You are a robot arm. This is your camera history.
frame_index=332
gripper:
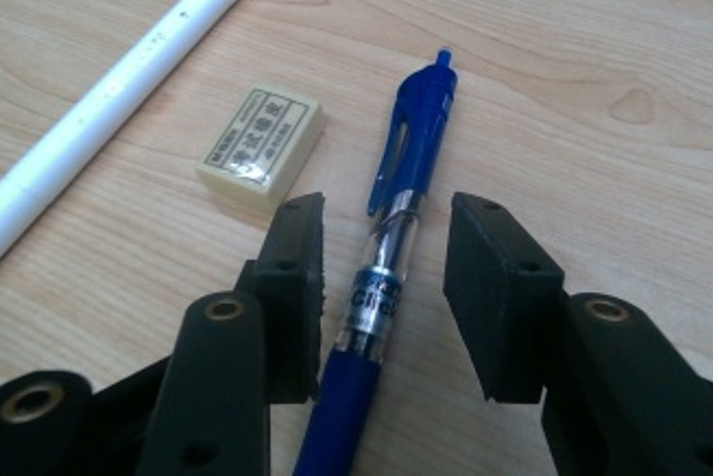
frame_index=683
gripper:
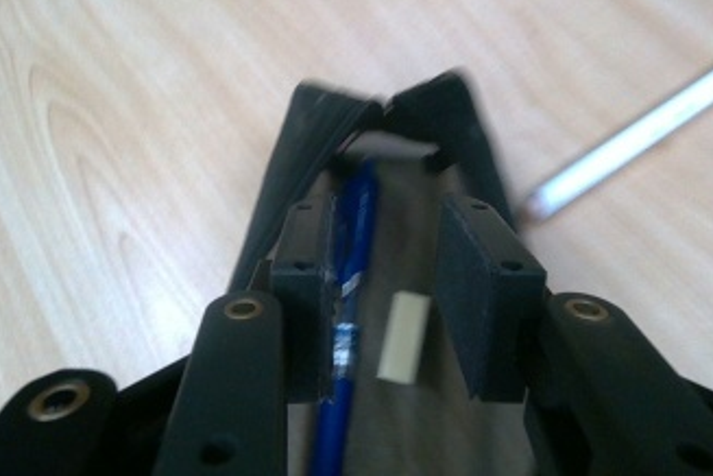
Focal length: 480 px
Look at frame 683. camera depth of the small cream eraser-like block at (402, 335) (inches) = 7.1
